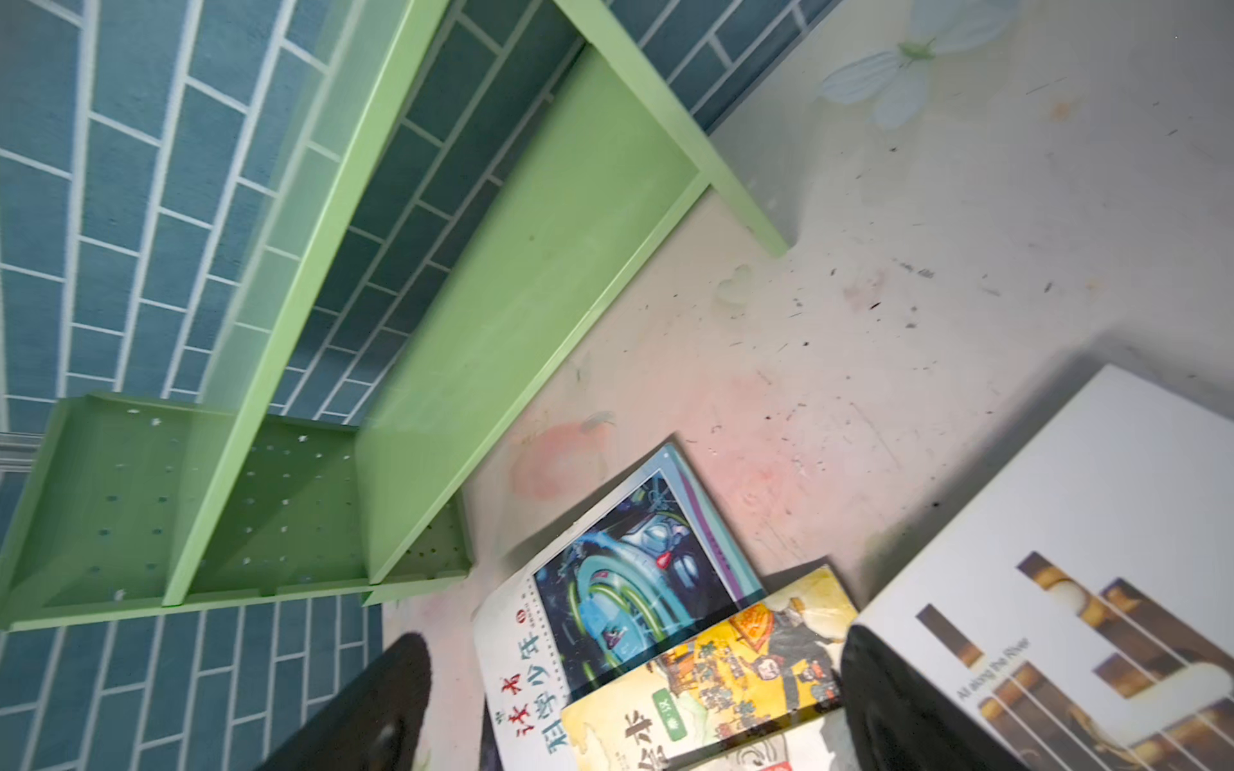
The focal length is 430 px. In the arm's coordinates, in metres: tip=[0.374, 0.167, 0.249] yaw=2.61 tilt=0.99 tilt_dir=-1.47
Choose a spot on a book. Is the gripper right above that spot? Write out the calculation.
Book: at (644, 571)
Going straight down, the gripper lands at: (888, 574)
Offset right in the picture ≈ -0.166 m
Offset up in the picture ≈ -0.007 m
Picture right, in the arm's axes = (cos(yaw), sin(yaw)) = (cos(2.61), sin(2.61)) = (-0.862, 0.507)
Picture up, in the arm's axes = (-sin(yaw), cos(yaw)) = (-0.507, -0.862)
Move = offset right × picture right + offset up × picture up = -0.166 × (-0.862, 0.507) + (-0.007) × (-0.507, -0.862) = (0.147, -0.078) m
Goal = tip + move = (0.374, 0.167) + (0.147, -0.078) = (0.521, 0.089) m
Distance to move = √(0.147² + (-0.078)²) = 0.166 m
Lined up (within 0.02 m)? 0.166 ≥ 0.02, so no
